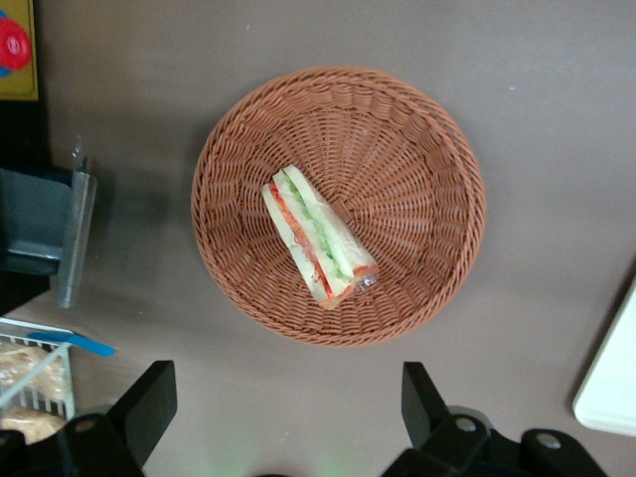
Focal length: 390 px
How far must you still advance to be level with the woven basket at x=383, y=151?
A. 53 centimeters
B. 6 centimeters
C. 25 centimeters
D. 12 centimeters
C

What's the forward offset of the sandwich at x=336, y=267 from the fingertips along the tool axis?
A. 18 centimeters
B. 11 centimeters
C. 4 centimeters
D. 7 centimeters
A

Which way should you move, and how far in each direction, so you point directly at the sandwich at x=336, y=267?
A. 3 centimeters to the right, 0 centimeters up
B. 3 centimeters to the left, 0 centimeters up
A

